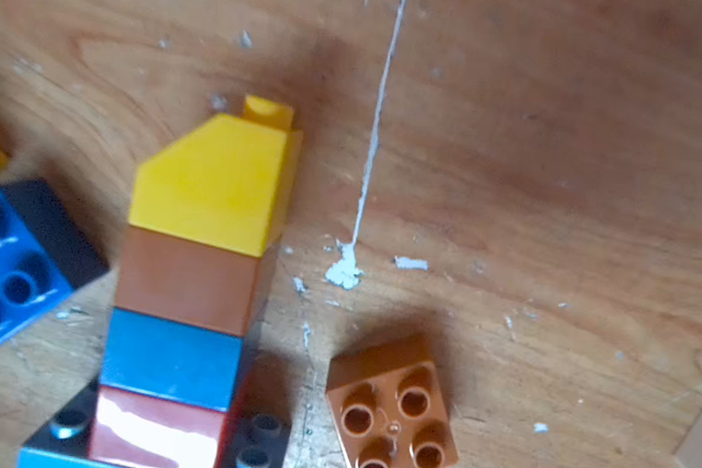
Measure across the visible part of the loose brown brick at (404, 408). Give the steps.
Physical span ≈ 3.1 cm
Opposite edges: (336, 427), (444, 398)
Span in the image = √((444 - 336)² + (427 - 398)²) = 112 px
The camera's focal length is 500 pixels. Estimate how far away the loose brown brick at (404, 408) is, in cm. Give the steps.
Depth = focal length × physical span / span in the image = 500 × 3.1 / 112 = 13.8 cm
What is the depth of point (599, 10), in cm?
14.8
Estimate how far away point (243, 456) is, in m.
0.138
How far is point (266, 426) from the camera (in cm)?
15.8
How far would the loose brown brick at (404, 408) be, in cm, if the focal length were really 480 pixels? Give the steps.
Depth = focal length × physical span / span in the image = 480 × 3.1 / 112 = 13.3 cm
